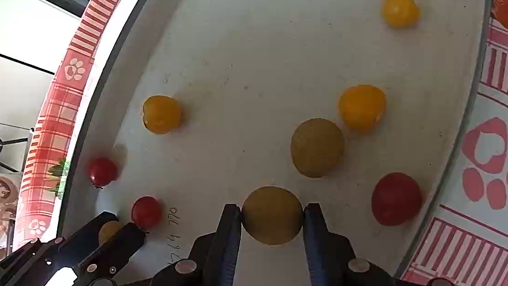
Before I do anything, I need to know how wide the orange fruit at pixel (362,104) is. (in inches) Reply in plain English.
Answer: I'd put it at 0.8 inches.
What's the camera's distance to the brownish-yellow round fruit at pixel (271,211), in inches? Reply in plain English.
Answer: I'd say 4.6 inches.
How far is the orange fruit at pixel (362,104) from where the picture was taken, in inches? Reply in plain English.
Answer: I'd estimate 4.6 inches.
